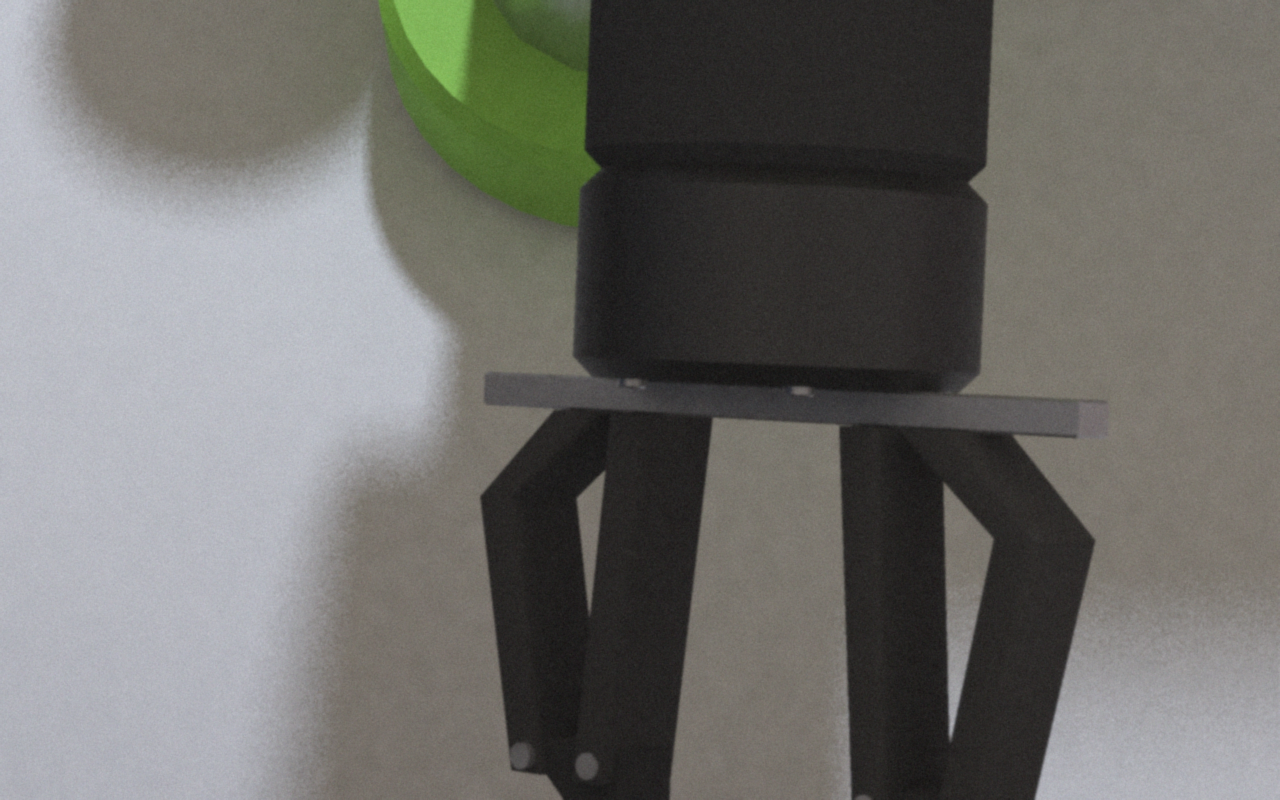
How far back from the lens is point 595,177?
18.8 in

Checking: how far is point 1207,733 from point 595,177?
11.4 in

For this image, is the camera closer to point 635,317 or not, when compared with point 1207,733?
Yes

